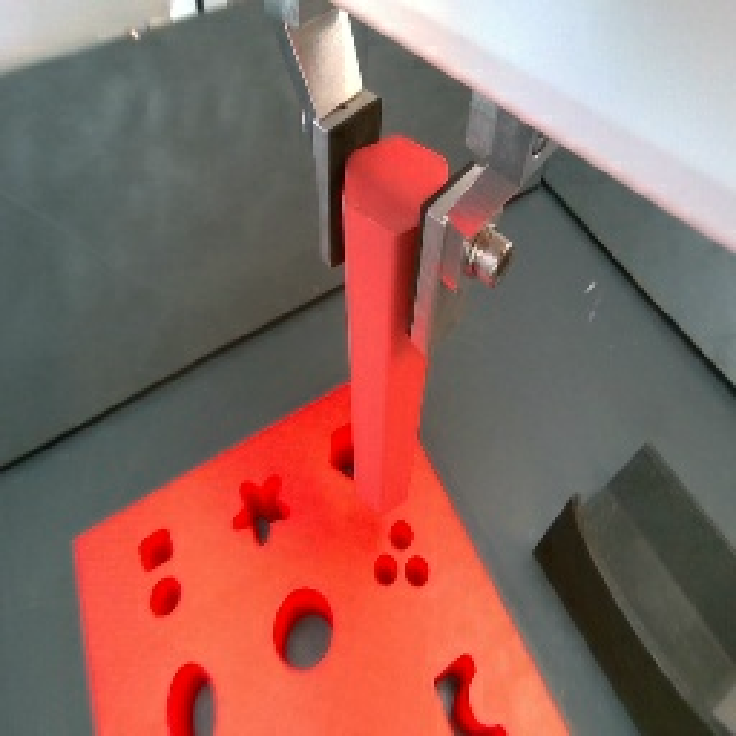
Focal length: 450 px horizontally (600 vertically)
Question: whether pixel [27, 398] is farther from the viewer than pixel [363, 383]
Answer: Yes.

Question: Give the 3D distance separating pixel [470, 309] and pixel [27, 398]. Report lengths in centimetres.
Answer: 39.2

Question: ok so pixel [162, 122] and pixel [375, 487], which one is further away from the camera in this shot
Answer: pixel [162, 122]

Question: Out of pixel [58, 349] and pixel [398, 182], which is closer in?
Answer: pixel [398, 182]

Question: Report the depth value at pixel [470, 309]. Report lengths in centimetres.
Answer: 44.3

